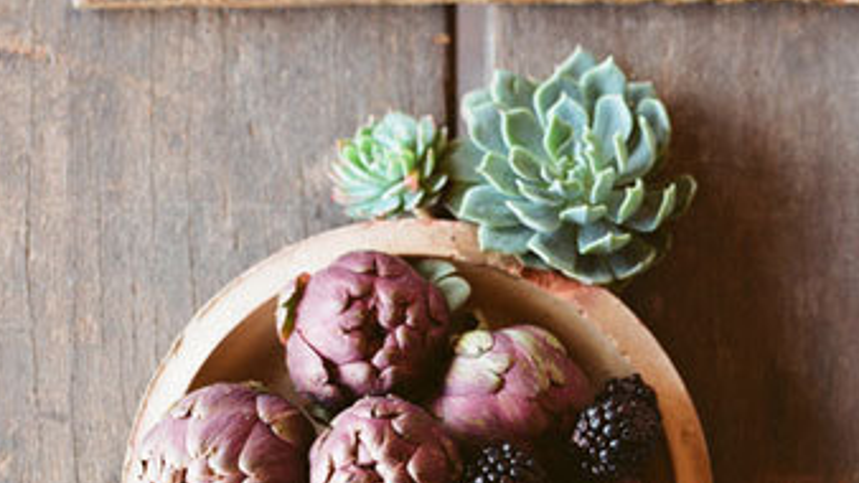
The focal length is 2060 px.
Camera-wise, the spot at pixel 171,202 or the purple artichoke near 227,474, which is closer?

The purple artichoke near 227,474.

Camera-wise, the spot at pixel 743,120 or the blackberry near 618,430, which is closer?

The blackberry near 618,430.

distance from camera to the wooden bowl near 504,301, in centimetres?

84.8 cm.

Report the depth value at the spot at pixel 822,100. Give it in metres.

0.913 m.

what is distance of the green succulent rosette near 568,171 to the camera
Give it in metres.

0.844 m.

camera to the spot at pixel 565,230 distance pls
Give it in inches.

33.2 in.

